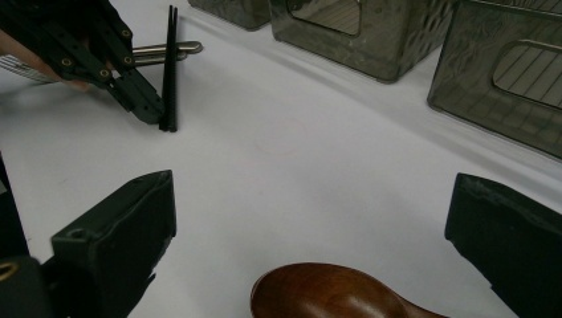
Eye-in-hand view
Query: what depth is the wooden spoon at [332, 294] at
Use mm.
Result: Around 126 mm.
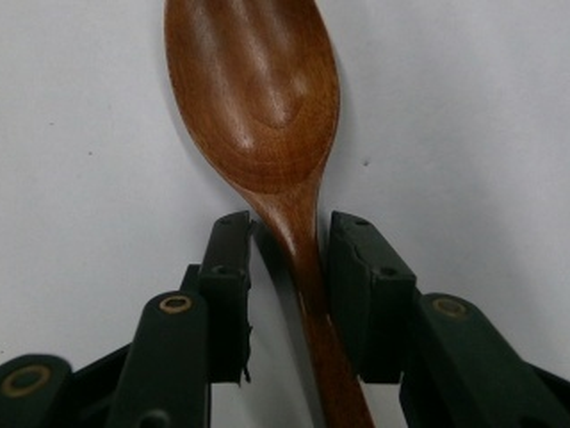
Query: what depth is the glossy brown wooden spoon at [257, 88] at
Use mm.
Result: Around 83 mm.
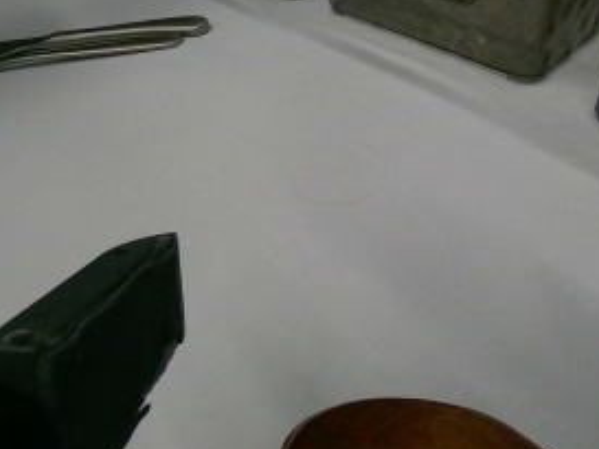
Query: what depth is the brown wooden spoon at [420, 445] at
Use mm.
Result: Around 107 mm.
